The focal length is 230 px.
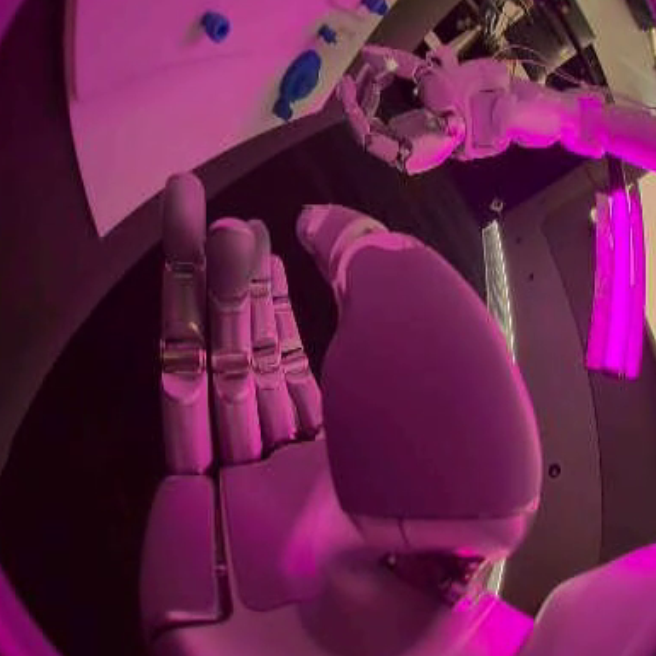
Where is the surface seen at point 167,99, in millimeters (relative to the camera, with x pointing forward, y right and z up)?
(103, -112, 121)

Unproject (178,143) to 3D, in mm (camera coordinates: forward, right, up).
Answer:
(146, -130, 122)

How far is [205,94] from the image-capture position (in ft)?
0.42

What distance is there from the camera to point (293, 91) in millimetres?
211

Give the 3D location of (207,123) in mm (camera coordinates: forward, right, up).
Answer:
(158, -112, 146)

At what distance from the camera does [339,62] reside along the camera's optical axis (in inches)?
9.88

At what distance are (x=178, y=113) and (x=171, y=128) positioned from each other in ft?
0.04

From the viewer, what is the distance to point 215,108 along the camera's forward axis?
151 mm

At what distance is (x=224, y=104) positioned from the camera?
0.16m

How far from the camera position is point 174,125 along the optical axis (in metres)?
0.13

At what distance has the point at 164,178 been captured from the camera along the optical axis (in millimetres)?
163

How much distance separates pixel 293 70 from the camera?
18.5 centimetres

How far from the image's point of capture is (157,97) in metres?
0.09
